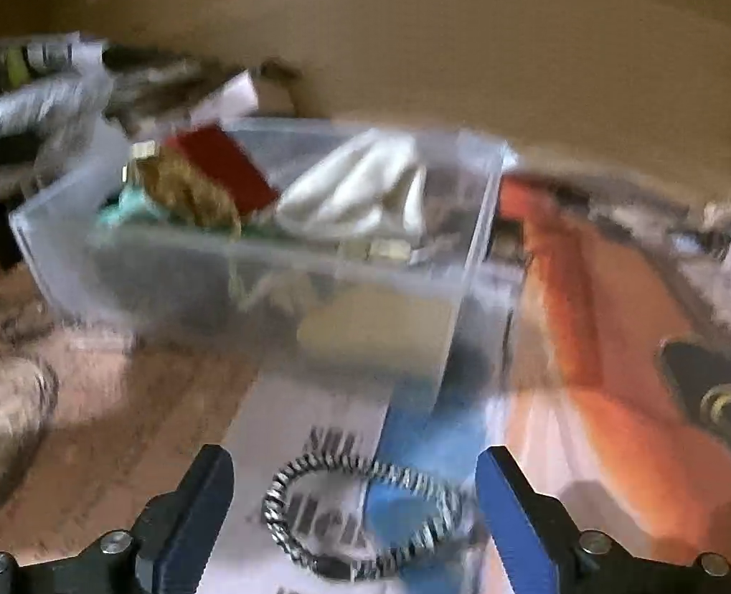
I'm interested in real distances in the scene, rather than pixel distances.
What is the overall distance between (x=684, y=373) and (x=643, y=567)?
0.604 feet

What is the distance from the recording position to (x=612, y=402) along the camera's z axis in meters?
0.184

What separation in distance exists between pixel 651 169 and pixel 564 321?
21.6 centimetres

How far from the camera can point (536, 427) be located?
176 millimetres

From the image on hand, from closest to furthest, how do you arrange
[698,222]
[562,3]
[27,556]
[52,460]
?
1. [27,556]
2. [52,460]
3. [562,3]
4. [698,222]

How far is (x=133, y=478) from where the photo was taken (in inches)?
6.07

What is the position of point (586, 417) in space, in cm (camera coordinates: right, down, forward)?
(10.1, 5.2, 17.8)

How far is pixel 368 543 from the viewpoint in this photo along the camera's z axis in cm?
13.7

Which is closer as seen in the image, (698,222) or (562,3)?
(562,3)

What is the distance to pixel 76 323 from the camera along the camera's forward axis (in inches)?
9.60

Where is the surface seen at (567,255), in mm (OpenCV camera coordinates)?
(142, -32, 291)

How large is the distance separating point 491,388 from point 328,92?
1.055 ft

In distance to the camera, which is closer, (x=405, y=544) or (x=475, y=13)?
(x=405, y=544)

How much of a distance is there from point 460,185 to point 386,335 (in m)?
0.233

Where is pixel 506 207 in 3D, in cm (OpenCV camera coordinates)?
(11.6, -7.5, 35.0)

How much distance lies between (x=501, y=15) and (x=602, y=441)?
1.073ft

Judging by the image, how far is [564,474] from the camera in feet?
0.504

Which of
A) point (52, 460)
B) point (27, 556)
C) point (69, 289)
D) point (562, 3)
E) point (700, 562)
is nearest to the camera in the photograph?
point (700, 562)

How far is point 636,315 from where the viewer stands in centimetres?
23.7

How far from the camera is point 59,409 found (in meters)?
0.185

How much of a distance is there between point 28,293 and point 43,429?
16.3 centimetres

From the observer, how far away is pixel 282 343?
0.623 ft

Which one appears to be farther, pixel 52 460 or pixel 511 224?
pixel 511 224
